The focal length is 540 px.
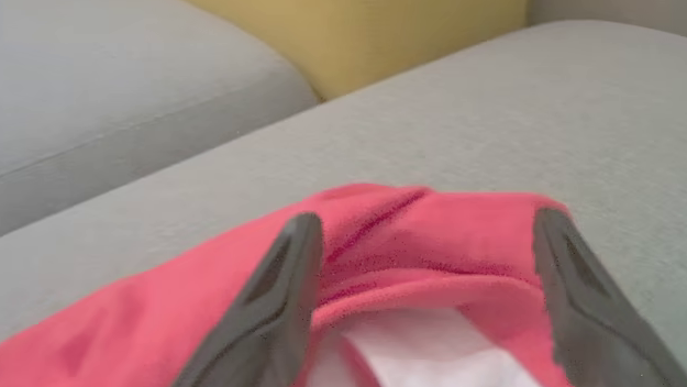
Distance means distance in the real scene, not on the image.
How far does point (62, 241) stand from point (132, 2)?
20.19 inches

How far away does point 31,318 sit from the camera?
25.9 cm

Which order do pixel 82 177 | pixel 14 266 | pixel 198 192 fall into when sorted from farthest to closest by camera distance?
pixel 82 177 → pixel 198 192 → pixel 14 266

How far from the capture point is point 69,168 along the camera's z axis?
47.5 cm

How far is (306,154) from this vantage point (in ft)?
1.180

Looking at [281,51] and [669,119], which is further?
[281,51]

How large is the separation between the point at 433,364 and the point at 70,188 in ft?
1.377

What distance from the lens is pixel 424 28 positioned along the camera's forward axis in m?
0.590

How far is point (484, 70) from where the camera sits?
0.461 meters

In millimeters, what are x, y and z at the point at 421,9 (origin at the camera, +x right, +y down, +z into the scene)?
(85, -201, 576)

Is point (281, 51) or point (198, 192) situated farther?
point (281, 51)

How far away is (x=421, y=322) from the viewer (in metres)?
0.143

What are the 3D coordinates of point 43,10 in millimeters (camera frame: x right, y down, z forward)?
(-355, -219, 686)

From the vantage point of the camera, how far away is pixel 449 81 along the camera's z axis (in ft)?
1.477

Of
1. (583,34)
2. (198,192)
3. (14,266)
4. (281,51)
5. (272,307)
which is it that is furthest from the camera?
(281,51)

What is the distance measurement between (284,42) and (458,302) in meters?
0.576

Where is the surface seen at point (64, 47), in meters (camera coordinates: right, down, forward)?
(-0.279, -0.148, 0.581)

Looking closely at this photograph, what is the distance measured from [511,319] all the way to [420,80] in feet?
1.144

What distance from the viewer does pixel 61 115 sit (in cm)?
49.3

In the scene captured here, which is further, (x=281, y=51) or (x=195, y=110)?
(x=281, y=51)

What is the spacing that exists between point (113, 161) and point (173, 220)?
210 millimetres

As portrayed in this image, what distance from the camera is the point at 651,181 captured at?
299 mm

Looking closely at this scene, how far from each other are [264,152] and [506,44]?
0.302 meters
